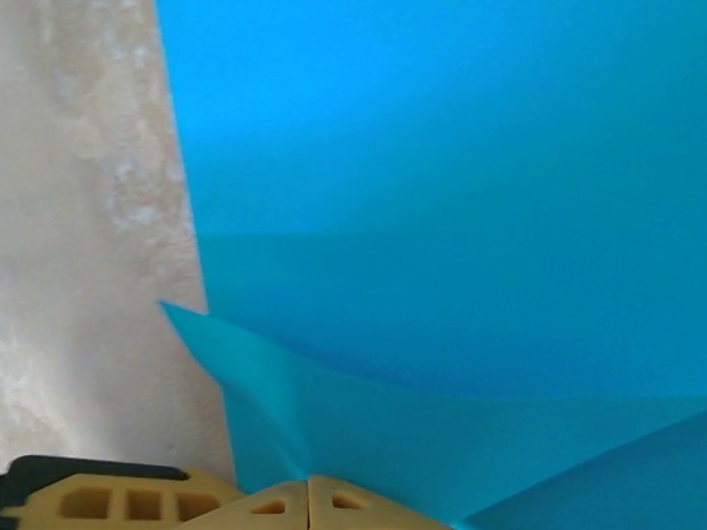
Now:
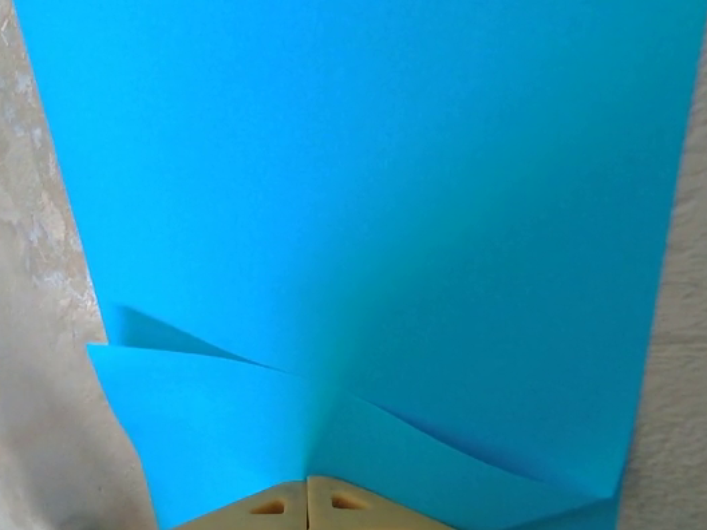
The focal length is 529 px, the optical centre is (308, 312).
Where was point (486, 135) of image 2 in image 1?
out of view
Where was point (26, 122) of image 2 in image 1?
[127, 42]
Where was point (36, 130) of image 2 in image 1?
[139, 49]
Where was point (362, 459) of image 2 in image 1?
[520, 377]
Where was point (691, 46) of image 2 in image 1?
out of view
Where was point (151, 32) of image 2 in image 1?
out of view
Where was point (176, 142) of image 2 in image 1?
[319, 37]
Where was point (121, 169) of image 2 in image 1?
[242, 79]
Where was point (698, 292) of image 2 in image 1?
out of view
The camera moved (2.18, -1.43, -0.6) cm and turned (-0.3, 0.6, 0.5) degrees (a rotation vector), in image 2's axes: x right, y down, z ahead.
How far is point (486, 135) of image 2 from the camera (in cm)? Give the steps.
Match in image 1: out of view, so can't triangulate
Depth: about 5.5 cm
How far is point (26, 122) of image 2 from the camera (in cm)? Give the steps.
Match in image 1: (127, 42)
Lens distortion: small
Without the rotation = (127, 42) rotated by (0.3, -0.6, -0.5) degrees = (118, 39)
Disparity in x = 118 - 26 = 92 px
Pixels from centre = 118 - 308 = -190 px
Depth = (focal length * move right - pixels from centre * move ahead) / disparity = (529 * 2.18 - (-190) * (-0.6)) / 92 = (1153.22 - 114) / 92 = 1039.22 / 92 = 11.3 cm
